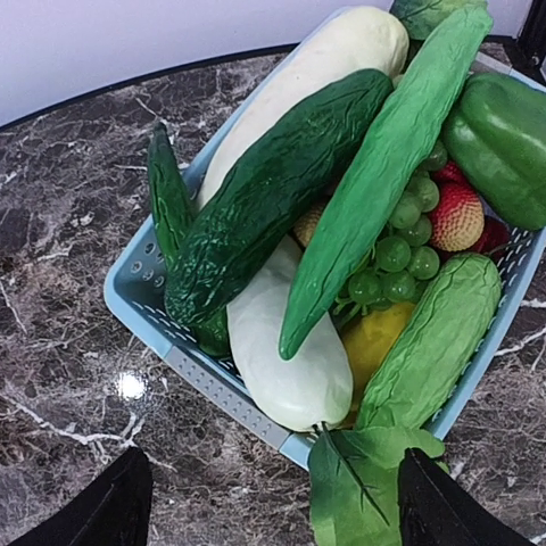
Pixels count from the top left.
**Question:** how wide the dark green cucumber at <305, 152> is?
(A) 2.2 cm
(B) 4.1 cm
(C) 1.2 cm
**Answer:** (B) 4.1 cm

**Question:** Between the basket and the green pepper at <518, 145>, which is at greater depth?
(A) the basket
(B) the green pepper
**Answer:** (A) the basket

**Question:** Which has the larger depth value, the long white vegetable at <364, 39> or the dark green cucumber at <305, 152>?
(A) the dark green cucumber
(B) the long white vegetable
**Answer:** (B) the long white vegetable

